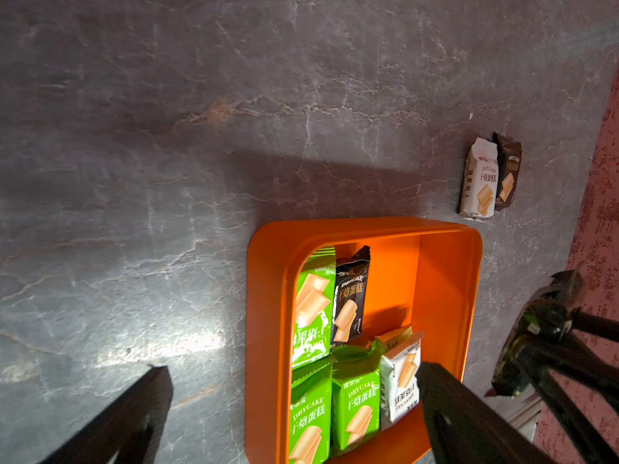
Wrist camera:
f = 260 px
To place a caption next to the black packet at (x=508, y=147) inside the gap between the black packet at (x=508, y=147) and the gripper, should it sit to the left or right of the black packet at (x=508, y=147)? left
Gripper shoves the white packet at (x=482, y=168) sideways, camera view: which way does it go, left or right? right
